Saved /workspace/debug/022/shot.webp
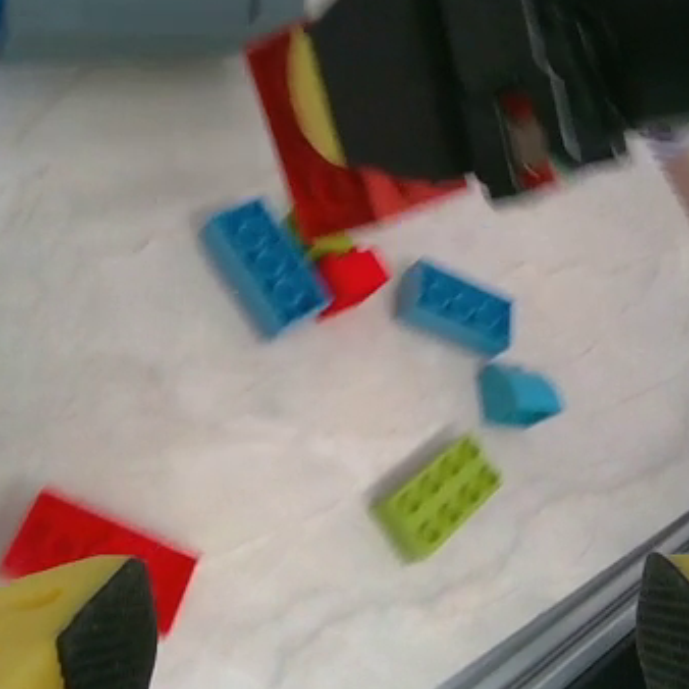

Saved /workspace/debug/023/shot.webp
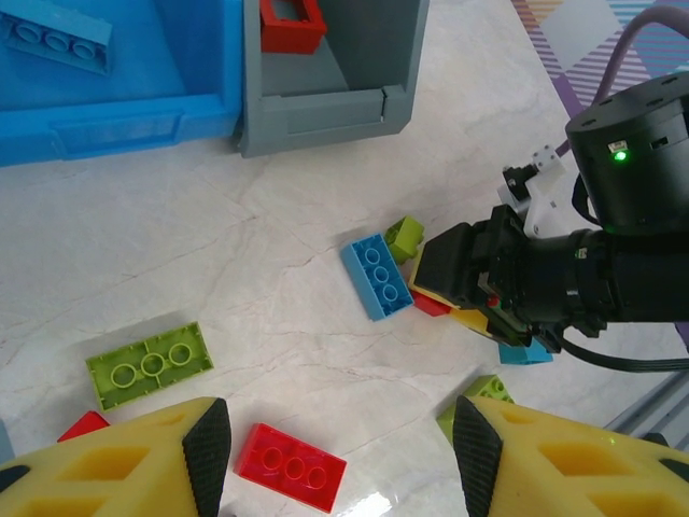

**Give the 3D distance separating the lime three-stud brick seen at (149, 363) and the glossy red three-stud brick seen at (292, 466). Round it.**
11 centimetres.

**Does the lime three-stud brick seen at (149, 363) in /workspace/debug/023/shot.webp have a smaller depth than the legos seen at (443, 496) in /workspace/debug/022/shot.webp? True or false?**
True.

